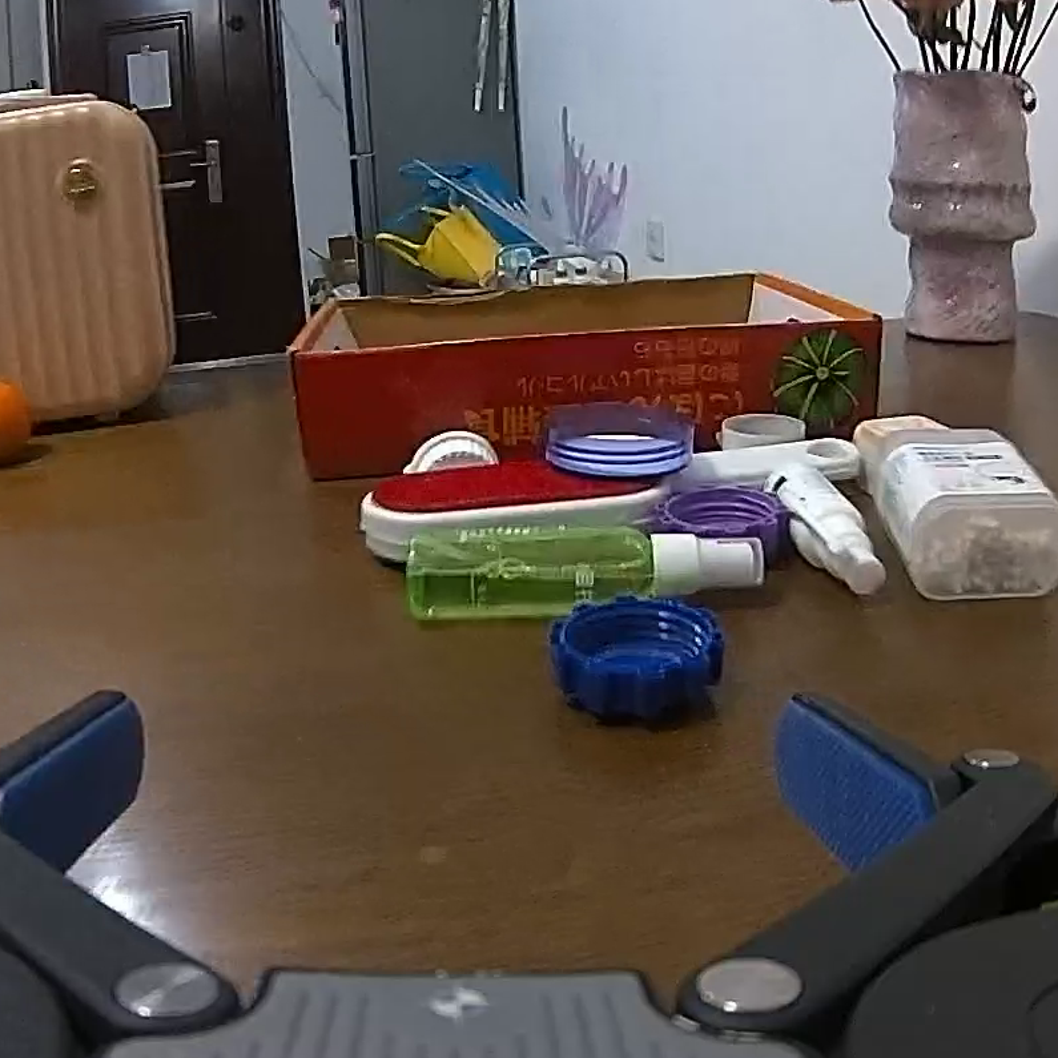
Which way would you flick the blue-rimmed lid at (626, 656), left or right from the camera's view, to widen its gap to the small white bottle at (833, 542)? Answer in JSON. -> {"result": "left"}
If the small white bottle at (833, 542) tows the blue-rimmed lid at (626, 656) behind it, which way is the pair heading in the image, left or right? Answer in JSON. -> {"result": "right"}
